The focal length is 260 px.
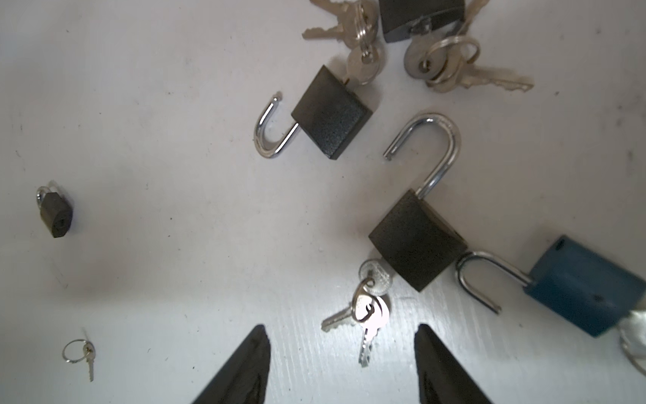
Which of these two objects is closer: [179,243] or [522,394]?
[522,394]

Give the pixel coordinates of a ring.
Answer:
(81, 352)

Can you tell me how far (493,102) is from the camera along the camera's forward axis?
0.096 metres

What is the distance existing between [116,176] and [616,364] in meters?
0.325

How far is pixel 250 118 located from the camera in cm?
15.5

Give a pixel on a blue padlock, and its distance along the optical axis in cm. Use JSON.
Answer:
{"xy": [584, 287], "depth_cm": 8.2}

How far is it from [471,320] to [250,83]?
162 millimetres

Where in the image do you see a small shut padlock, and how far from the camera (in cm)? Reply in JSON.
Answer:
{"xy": [55, 211], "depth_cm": 26.4}

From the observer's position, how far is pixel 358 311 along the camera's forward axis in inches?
5.28

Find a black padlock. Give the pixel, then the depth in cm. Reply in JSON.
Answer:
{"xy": [416, 243], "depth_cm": 10.7}

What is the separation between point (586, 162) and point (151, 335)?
30.3cm

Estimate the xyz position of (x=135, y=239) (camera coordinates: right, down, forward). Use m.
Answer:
(-0.154, 0.029, 0.226)

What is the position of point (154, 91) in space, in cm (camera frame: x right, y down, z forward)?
(-12.2, -7.6, 19.5)

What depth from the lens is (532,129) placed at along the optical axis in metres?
0.091

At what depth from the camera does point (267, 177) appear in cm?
15.3

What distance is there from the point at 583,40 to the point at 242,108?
159 mm

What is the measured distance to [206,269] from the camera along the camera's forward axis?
0.188 m

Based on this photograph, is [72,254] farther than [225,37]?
Yes

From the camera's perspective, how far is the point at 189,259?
0.641 ft

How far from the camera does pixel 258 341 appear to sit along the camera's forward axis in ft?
0.282
